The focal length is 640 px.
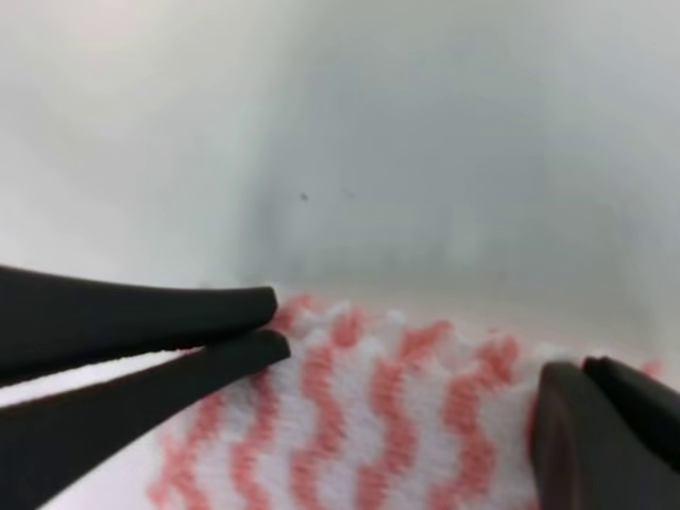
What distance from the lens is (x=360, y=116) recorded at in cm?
13.7

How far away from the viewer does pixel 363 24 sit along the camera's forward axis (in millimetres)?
134

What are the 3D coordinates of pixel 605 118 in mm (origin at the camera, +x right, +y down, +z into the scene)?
(51, -28, 119)

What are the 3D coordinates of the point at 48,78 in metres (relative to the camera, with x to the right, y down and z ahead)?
(-0.071, -0.050, 0.166)

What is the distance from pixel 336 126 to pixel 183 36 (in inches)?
1.73

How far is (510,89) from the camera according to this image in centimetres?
12.4

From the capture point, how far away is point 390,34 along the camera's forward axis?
0.433 ft

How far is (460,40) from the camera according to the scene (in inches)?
4.99

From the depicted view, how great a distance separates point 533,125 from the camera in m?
0.12

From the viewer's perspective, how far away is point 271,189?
0.479ft

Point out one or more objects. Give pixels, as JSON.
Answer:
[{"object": "striped cloth", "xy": [404, 415]}]

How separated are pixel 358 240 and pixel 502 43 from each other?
0.05 meters

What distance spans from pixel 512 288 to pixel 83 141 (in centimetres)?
11.1

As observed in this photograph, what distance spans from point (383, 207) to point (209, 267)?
1.79 inches

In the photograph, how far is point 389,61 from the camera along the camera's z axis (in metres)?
0.13
